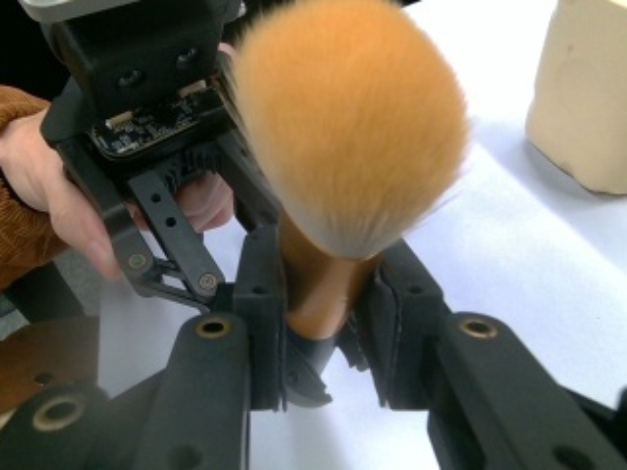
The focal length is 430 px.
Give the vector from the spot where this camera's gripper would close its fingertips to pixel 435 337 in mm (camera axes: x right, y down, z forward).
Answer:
(21, 11, -38)

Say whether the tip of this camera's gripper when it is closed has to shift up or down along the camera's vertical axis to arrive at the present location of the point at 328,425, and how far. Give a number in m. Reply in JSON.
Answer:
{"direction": "down", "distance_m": 0.088}

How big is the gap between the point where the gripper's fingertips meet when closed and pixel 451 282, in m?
0.16

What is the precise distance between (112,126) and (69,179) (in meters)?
0.03

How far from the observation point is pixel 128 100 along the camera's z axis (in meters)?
0.14

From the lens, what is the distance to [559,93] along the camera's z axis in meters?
0.25

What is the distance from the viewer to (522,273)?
245 mm

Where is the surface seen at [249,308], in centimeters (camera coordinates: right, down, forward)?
(-1.1, 1.2, 7.0)

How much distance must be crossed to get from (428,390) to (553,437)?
31 millimetres

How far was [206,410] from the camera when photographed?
0.05 m

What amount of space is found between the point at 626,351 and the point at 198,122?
219 millimetres

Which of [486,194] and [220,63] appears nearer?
[220,63]

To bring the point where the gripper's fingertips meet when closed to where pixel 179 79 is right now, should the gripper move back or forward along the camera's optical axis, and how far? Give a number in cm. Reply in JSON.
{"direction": "forward", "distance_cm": 3.3}

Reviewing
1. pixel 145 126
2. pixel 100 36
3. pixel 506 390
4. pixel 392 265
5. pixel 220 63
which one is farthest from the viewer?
pixel 220 63

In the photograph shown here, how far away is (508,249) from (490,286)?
28mm

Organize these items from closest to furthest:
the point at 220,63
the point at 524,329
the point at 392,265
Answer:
1. the point at 392,265
2. the point at 220,63
3. the point at 524,329

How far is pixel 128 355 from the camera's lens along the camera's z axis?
0.26m

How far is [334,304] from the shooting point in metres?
0.09

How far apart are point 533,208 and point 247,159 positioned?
196 mm

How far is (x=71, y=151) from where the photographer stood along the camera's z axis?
0.13 metres

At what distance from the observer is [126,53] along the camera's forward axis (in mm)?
123

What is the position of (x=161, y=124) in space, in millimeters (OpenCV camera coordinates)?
(-52, -38, 142)

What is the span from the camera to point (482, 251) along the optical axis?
0.26m

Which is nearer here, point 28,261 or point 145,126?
point 145,126

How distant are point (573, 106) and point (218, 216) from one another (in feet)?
0.67

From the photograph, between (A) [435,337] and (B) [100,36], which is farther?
(B) [100,36]

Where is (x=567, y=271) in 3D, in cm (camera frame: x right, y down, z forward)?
(13.7, 2.0, 24.2)
